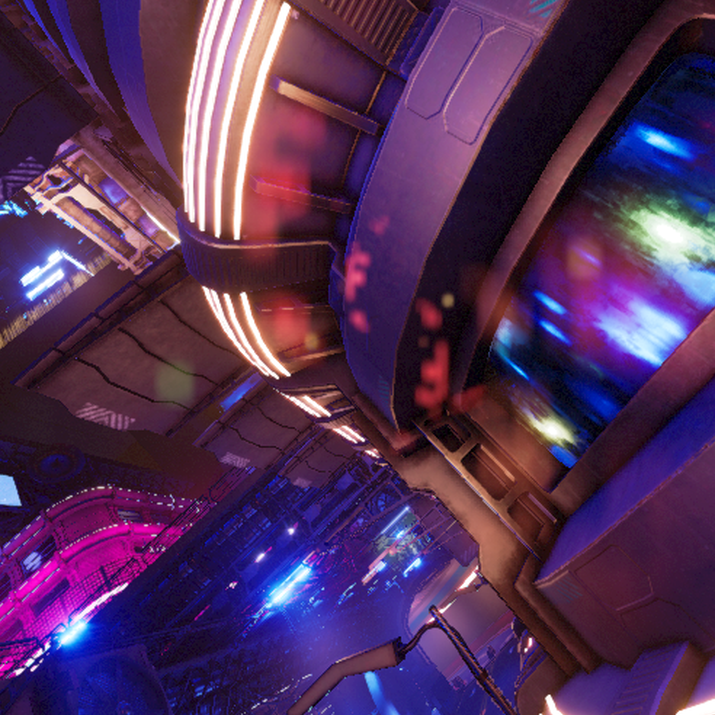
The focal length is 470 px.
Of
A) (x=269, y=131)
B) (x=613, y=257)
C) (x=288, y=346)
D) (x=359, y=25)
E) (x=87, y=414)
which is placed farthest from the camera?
(x=87, y=414)

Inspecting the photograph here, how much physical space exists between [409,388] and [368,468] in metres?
27.4

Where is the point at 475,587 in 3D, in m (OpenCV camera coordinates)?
(3.86, 7.31, 15.40)

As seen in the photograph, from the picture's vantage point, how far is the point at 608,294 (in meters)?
2.72

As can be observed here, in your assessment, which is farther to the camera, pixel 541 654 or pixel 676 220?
pixel 541 654

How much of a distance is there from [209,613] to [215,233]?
31541 mm

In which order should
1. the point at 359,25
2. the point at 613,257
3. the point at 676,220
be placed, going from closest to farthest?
the point at 676,220 < the point at 613,257 < the point at 359,25

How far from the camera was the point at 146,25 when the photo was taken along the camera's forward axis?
5010mm

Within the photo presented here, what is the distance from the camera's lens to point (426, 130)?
2.59 metres

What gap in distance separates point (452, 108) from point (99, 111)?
31.7ft

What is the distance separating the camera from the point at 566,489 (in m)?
3.46

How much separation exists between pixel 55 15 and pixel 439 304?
8755mm

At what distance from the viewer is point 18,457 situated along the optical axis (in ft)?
179

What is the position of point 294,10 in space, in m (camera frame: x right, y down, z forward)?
(-0.42, -2.30, 2.93)

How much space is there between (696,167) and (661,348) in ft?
3.29

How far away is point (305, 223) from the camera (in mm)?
4042

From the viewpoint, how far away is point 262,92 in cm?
319

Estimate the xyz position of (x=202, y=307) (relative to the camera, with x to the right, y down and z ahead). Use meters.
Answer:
(-3.09, -1.06, 9.56)

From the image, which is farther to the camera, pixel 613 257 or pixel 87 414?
pixel 87 414

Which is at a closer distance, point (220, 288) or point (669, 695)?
point (669, 695)

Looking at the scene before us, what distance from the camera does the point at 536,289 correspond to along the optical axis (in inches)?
121

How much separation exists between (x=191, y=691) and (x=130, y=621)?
27.7 feet

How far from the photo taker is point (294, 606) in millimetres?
31041
